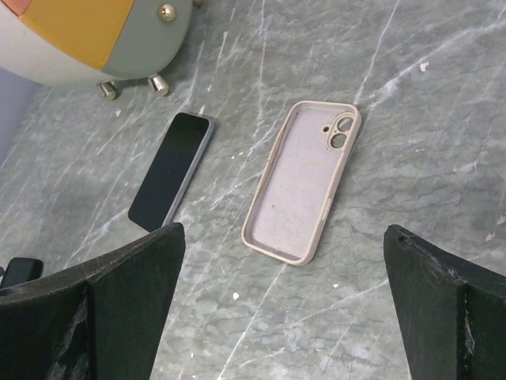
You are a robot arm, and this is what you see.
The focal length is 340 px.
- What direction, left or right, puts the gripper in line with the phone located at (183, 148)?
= left
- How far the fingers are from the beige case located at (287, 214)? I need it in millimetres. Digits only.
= 165
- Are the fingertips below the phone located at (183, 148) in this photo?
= yes
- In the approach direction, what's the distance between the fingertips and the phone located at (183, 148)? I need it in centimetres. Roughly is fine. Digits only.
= 21
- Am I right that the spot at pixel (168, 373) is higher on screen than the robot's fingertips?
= no
